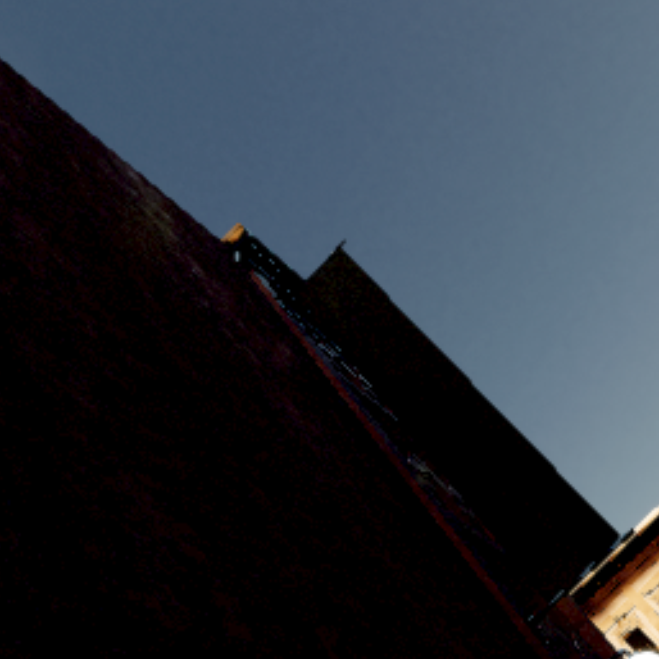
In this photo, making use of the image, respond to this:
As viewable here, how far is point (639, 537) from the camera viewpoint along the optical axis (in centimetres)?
2386

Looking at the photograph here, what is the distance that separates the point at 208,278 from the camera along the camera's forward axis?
8025mm

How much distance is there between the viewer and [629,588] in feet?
77.8

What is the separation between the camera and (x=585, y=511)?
6.34 meters

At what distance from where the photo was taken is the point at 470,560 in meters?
6.62

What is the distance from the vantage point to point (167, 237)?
810 centimetres
